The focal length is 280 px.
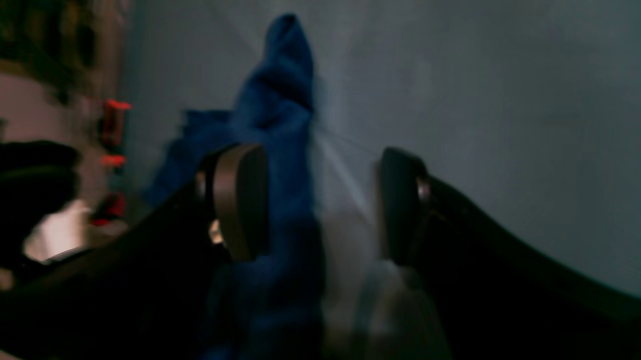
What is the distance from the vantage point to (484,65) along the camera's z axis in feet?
0.370

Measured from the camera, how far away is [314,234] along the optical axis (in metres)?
0.157

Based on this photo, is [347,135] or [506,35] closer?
[506,35]

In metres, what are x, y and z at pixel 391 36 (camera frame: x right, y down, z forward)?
(0.037, -0.075, 0.143)

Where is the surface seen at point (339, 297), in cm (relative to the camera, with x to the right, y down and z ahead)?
(1.0, 6.5, 15.2)

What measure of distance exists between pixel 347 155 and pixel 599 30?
109mm

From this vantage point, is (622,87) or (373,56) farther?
(373,56)

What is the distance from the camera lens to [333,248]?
0.512 feet

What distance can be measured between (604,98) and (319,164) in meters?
0.124

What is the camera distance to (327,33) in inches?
6.81

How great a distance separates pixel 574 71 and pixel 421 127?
55 millimetres

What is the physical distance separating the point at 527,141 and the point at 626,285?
0.053 meters

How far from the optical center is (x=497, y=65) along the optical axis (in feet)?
0.359

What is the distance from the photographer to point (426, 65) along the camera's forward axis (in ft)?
0.423

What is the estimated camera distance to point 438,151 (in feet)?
0.398

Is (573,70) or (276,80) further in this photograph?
(276,80)

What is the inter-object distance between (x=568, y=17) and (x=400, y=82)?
2.51 inches

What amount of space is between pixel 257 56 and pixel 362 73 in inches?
4.50

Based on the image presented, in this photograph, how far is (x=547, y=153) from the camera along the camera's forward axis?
0.096 m

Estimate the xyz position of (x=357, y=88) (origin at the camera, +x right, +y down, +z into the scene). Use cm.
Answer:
(2.0, -5.2, 15.5)

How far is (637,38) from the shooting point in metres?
0.084
